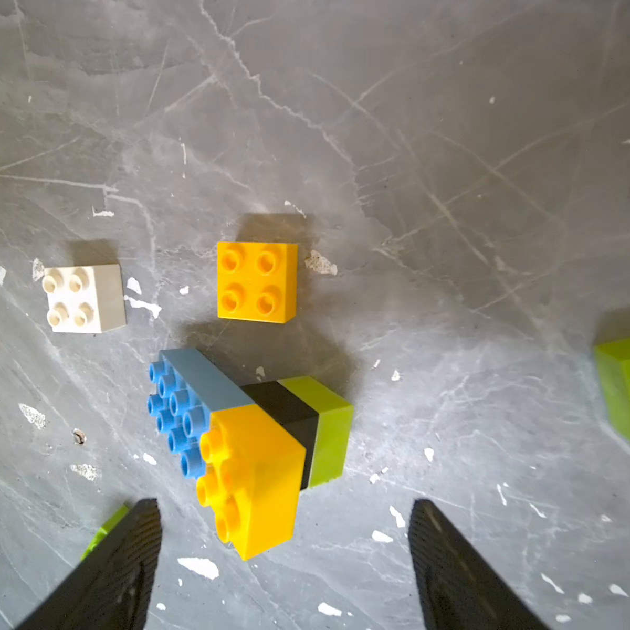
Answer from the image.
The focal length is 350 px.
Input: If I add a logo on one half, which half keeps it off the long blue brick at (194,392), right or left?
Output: Right
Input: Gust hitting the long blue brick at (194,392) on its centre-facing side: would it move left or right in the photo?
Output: Left
